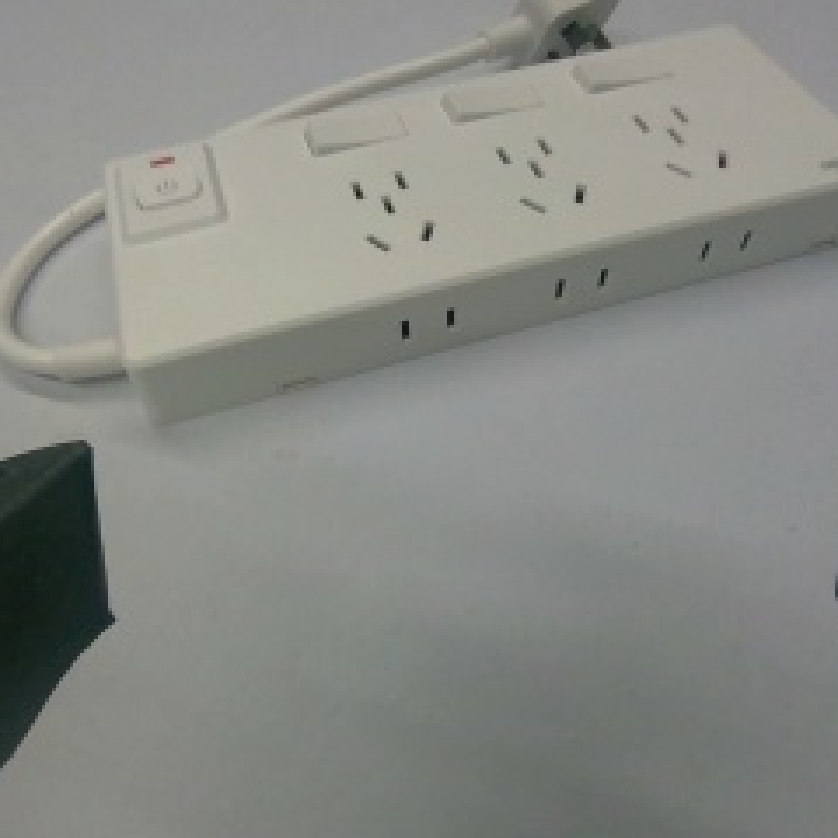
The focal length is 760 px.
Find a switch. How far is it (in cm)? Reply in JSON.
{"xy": [487, 99], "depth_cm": 23.5}
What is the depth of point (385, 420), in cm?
19.7
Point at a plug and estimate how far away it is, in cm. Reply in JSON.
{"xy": [535, 43], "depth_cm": 26.6}
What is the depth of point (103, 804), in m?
0.15
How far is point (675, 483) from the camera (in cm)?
18.2
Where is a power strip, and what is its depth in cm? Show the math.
Position in the image: (343, 239)
Opposite edges: (121, 296), (827, 111)
Apparent span = sqrt((827 - 121)**2 + (296 - 111)**2) = 730 px
True span ~ 21.1 cm
Depth = focal length * true span / apparent span = 760 * 21.1 / 730 = 22.0 cm
